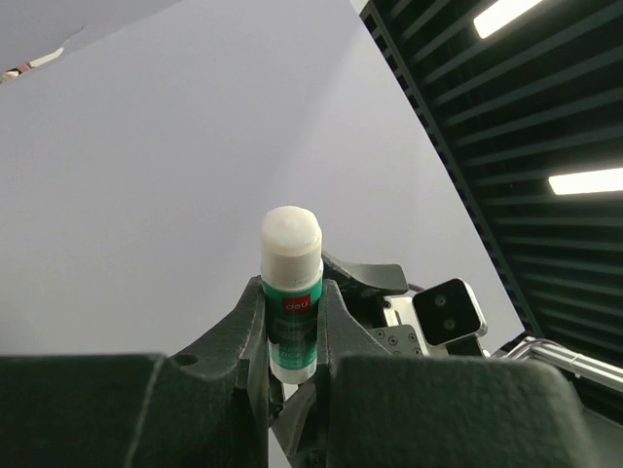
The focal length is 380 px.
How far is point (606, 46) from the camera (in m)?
1.605
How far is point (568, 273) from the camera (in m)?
2.506
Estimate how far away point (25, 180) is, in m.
0.680
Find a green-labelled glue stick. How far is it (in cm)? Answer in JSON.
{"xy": [290, 267], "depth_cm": 10.9}
